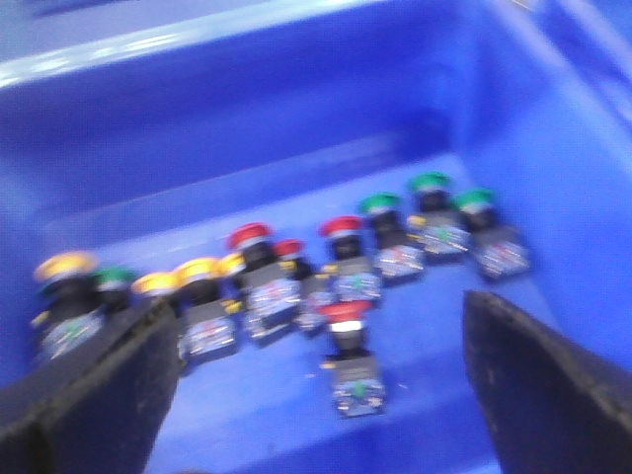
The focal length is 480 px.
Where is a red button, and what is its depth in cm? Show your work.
Position in the image: (255, 229)
Opposite edges: (228, 241), (267, 225)
Size in the image = sqrt((267 - 228)**2 + (241 - 225)**2) = 42 px
Real size ~ 3.3 cm
Distance from the camera = focal length * real size / size in the image = 480 * 3.3 / 42 = 37.7 cm
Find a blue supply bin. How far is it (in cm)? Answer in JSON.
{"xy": [150, 140], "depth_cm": 40.4}
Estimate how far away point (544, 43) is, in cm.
33.1
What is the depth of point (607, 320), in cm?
33.2
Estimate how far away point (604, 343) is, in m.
0.342
